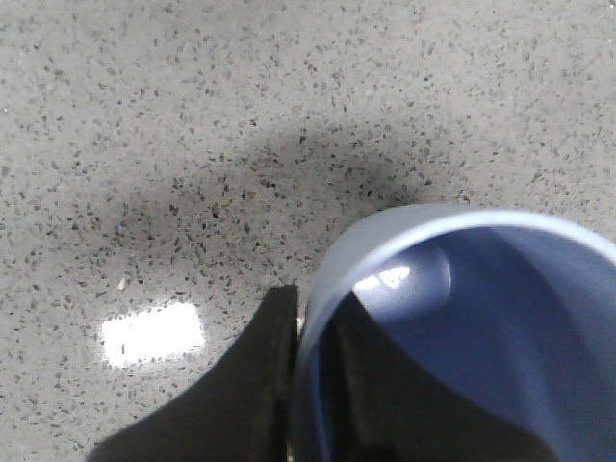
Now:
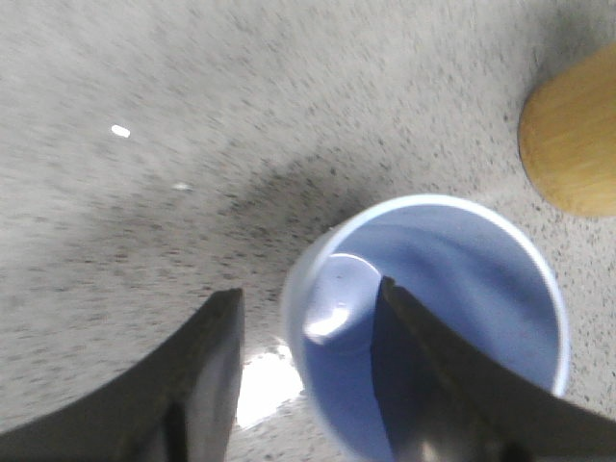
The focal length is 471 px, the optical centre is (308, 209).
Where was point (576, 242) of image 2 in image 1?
out of view
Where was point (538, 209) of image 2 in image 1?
out of view
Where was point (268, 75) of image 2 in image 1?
out of view
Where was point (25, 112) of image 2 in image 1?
out of view
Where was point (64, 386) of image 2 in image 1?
[449, 151]
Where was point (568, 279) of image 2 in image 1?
out of view
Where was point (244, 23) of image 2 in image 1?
out of view
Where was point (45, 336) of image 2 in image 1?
[447, 96]
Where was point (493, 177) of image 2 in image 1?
out of view
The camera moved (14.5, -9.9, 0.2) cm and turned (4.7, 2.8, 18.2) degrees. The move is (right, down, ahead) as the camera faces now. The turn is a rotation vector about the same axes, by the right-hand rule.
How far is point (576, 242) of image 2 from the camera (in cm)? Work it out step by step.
In image 1: out of view, so can't triangulate
Depth ≈ 25.3 cm
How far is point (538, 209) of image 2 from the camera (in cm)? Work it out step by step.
In image 1: out of view, so can't triangulate
Depth ≈ 25.1 cm
